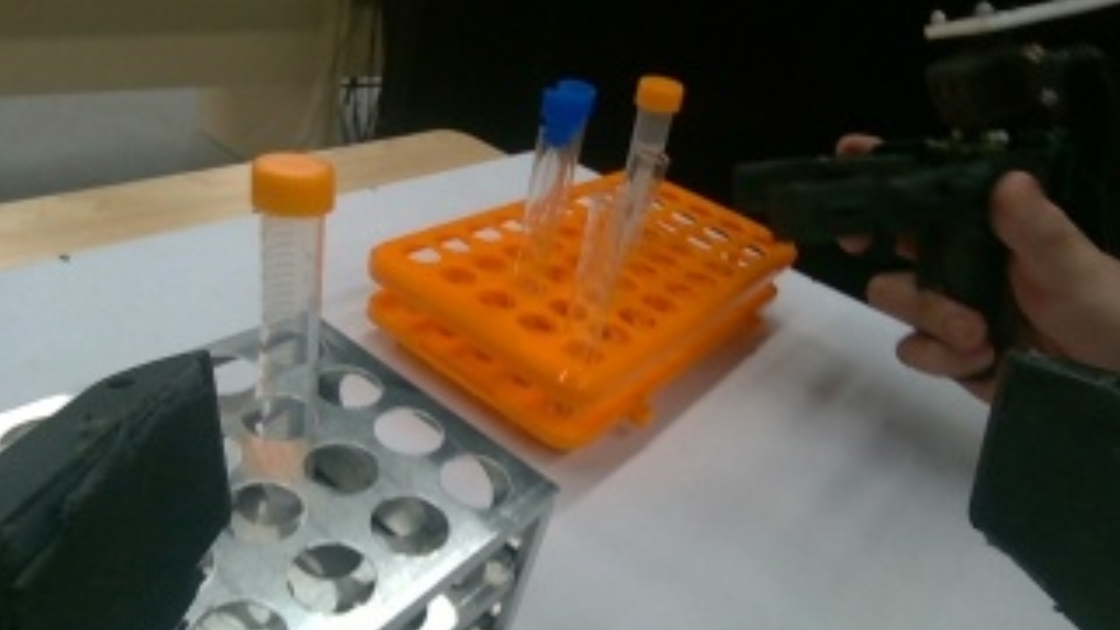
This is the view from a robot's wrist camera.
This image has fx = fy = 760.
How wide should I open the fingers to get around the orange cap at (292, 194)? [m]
0.020 m
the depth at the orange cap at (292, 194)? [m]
0.188 m
